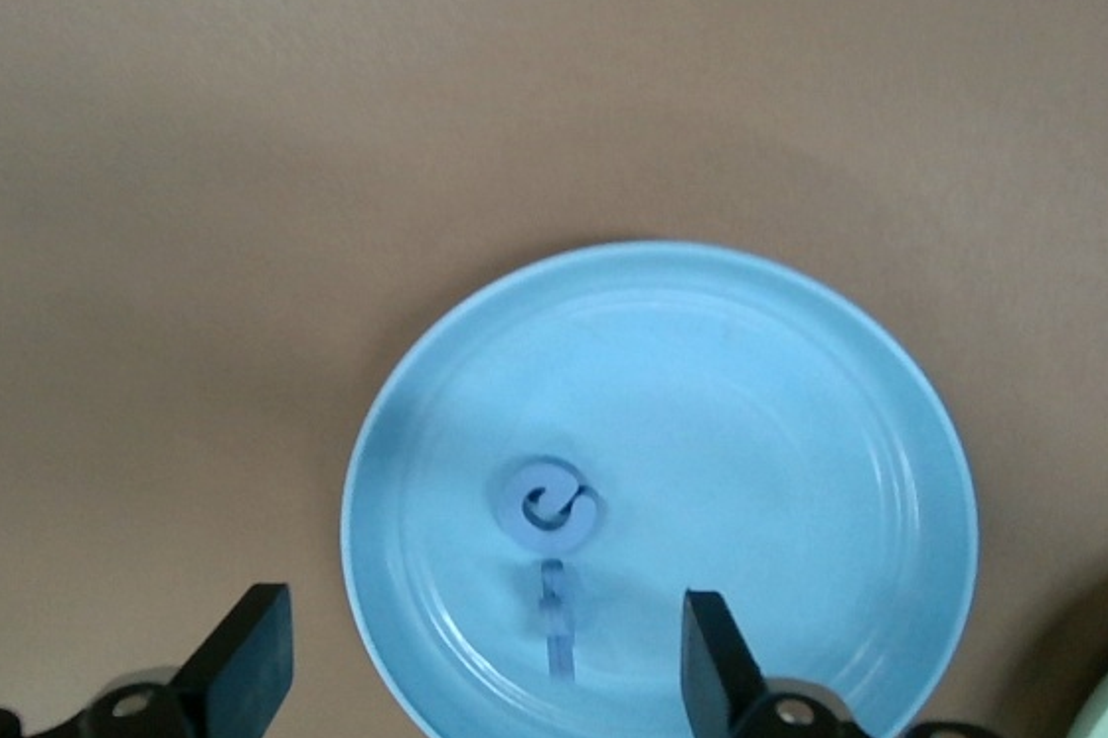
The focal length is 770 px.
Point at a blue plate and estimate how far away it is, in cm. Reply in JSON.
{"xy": [804, 375], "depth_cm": 24.1}
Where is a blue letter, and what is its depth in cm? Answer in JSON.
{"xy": [550, 508], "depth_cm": 25.4}
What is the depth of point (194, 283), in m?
0.26
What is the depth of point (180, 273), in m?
0.26
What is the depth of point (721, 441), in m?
0.25
